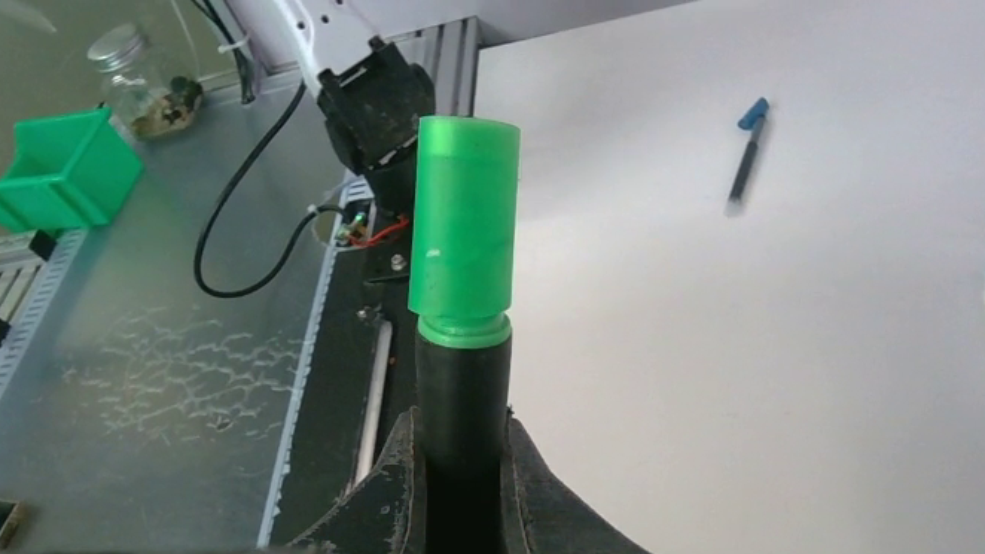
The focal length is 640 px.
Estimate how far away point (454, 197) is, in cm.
9.4
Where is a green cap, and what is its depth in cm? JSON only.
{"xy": [470, 148], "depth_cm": 9.2}
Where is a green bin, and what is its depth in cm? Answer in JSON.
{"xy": [63, 189], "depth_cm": 69.6}
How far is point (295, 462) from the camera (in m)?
0.485
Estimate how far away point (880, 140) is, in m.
0.504
